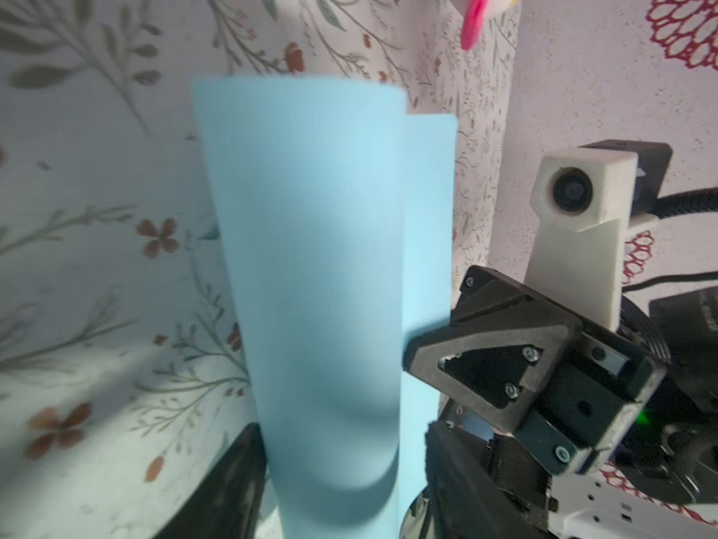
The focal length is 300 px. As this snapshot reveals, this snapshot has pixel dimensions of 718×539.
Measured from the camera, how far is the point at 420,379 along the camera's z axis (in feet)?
0.496

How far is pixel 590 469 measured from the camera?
5.88 inches

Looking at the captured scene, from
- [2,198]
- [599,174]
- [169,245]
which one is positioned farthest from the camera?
[599,174]

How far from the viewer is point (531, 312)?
152mm

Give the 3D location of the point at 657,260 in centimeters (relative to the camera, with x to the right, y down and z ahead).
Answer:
(51.0, -1.5, 53.3)

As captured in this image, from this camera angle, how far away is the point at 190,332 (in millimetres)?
107

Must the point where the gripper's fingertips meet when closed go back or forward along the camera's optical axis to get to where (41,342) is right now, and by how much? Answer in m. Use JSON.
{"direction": "back", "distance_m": 0.021}

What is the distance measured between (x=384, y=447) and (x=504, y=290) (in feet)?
0.355

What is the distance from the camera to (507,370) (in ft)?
0.522

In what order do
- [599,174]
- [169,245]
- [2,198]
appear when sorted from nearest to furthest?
1. [2,198]
2. [169,245]
3. [599,174]

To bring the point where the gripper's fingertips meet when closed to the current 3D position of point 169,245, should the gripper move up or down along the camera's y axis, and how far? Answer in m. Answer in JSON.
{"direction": "up", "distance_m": 0.057}

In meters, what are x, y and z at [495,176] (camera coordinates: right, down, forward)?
(0.241, -0.154, 0.541)

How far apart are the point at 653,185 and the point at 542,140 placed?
1.707ft

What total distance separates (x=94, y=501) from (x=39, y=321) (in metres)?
0.057

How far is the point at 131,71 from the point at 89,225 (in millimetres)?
41

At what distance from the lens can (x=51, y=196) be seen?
0.230 feet

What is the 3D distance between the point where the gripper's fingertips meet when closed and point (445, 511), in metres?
0.032

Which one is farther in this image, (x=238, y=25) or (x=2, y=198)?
(x=238, y=25)

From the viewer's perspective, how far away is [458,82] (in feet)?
0.995

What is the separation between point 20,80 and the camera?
0.207 ft

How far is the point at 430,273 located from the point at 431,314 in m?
0.019

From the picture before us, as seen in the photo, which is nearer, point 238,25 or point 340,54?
point 238,25

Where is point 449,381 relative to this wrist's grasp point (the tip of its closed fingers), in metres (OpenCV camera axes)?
(0.047, 0.000, 0.051)

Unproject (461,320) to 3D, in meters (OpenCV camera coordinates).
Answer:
(0.050, 0.024, 0.149)

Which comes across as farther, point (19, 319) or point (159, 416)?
point (159, 416)

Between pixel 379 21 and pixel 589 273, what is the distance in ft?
0.570

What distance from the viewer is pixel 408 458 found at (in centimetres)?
15.6
